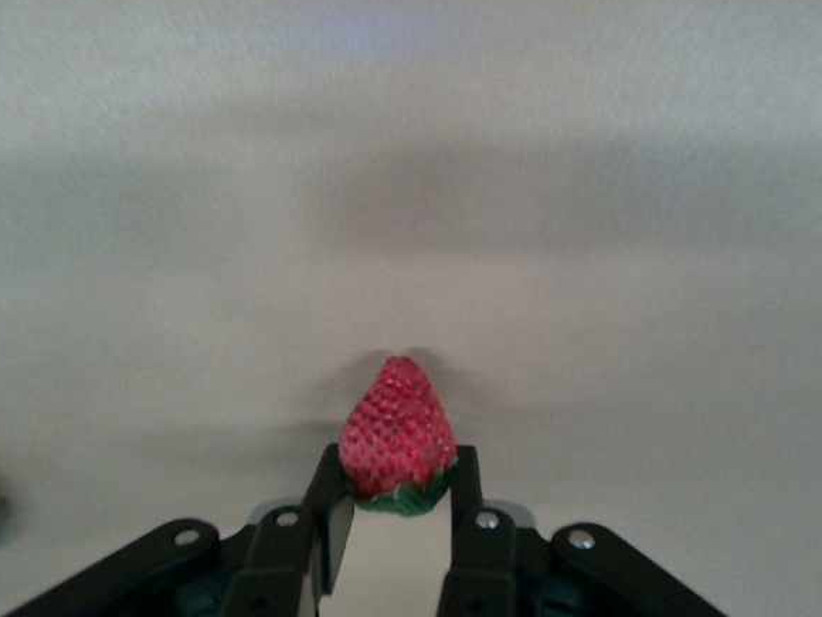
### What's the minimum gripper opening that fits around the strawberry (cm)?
About 2.9 cm.

